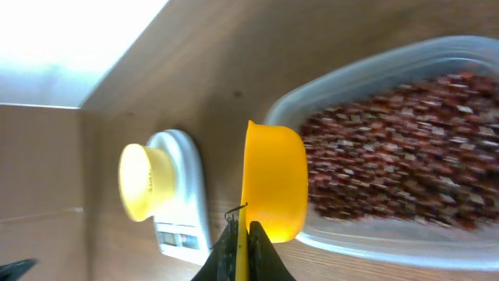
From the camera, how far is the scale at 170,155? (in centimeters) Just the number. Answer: 39.9
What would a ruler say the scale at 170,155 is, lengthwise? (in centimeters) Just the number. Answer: 22.3
